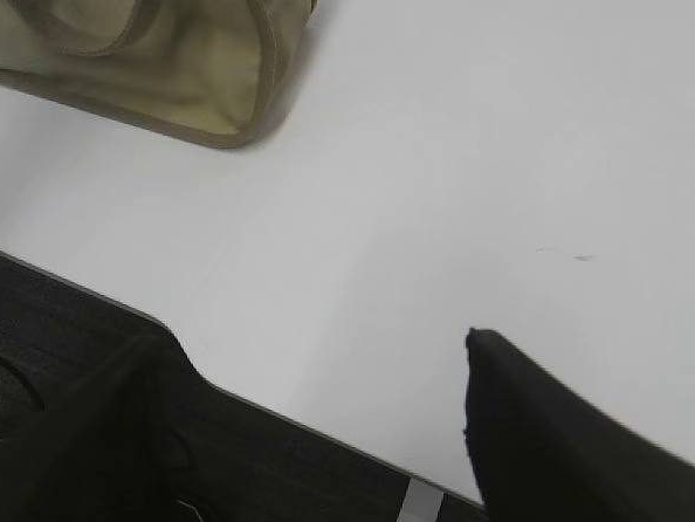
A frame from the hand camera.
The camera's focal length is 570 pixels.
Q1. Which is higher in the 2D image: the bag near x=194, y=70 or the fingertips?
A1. The bag near x=194, y=70

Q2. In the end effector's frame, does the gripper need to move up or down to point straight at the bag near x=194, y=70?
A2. Up

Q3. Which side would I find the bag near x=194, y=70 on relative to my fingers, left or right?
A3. Left

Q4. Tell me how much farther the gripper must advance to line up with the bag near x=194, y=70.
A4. 309 millimeters

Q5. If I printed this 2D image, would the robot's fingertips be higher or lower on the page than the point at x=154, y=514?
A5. Higher

